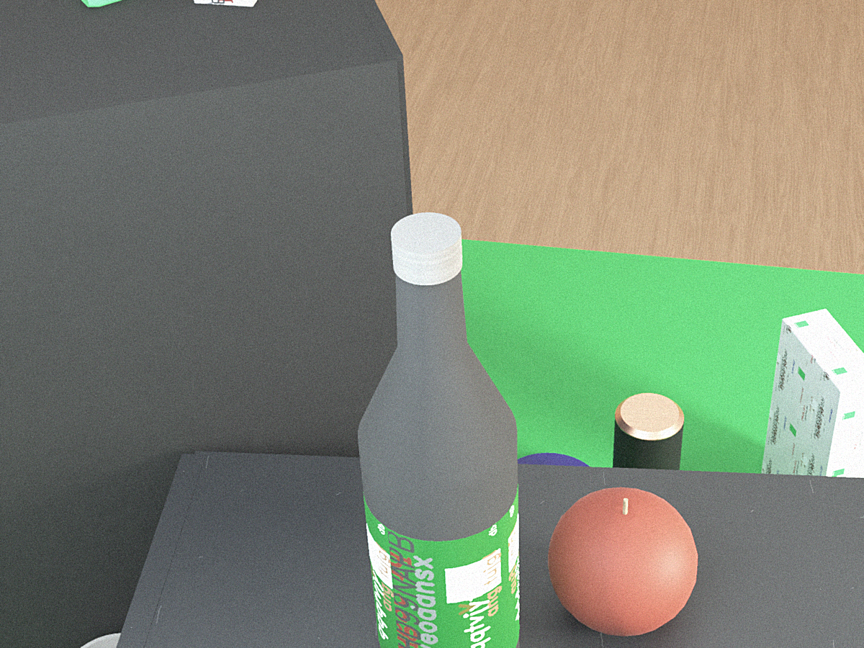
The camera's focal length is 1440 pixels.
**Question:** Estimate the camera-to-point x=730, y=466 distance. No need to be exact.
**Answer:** 125 centimeters

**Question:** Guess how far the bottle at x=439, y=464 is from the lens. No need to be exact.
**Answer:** 65 centimeters

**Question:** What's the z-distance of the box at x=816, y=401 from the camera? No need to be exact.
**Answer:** 111 centimeters

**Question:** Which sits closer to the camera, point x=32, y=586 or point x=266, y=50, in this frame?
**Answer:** point x=266, y=50

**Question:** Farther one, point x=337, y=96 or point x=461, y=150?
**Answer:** point x=461, y=150

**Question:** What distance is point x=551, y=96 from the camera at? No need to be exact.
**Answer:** 365 centimeters

